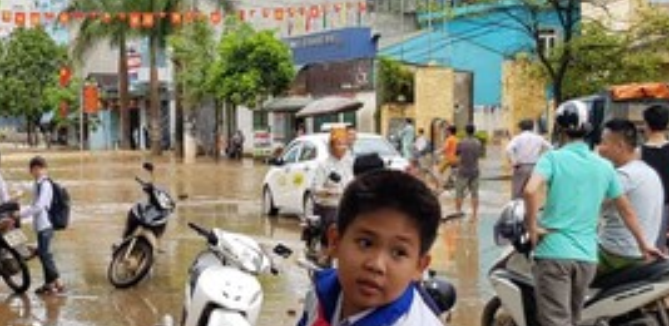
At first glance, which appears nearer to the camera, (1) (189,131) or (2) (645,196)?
(2) (645,196)

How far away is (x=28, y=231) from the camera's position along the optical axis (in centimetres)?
1765

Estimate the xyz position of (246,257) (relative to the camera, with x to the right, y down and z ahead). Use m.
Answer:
(-0.52, 0.56, 6.91)

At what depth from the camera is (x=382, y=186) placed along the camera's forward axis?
2.95 meters

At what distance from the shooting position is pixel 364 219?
292 centimetres

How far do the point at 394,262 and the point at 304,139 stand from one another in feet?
58.2

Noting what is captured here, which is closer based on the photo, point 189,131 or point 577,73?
point 577,73

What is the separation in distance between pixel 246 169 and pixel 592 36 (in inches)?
446

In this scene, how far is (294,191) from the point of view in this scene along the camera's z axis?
1959 centimetres

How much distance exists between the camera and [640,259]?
747 cm

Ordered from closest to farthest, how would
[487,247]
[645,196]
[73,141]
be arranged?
1. [645,196]
2. [487,247]
3. [73,141]

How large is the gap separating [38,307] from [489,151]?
31.0 m

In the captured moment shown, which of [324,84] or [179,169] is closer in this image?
[179,169]

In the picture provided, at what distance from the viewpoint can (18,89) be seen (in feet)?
221

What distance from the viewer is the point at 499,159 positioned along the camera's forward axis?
3805 cm

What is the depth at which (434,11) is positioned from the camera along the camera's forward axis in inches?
1817

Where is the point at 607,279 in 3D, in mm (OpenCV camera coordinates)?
(1676, 726, 7468)

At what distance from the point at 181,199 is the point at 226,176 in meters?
8.53

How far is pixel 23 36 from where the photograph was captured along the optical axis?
6706cm

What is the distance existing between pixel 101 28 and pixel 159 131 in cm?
556

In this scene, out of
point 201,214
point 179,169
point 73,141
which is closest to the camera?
point 201,214

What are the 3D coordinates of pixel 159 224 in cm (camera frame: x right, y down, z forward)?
(-180, 63, 1188)

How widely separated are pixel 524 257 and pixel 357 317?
512 centimetres
